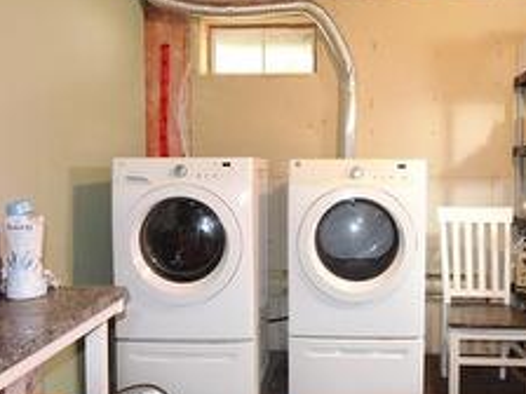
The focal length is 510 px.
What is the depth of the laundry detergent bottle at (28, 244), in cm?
145.7
